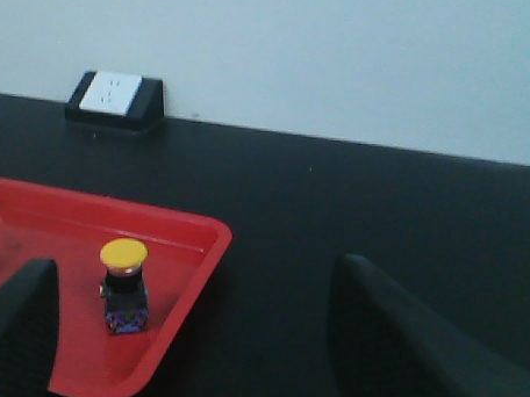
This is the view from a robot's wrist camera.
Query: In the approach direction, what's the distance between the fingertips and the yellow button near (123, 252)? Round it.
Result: To be level with the yellow button near (123, 252), the gripper must still advance 31 cm.
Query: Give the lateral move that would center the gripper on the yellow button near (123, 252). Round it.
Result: The lateral move that lines the hand up with the yellow button near (123, 252) is 5 cm left.
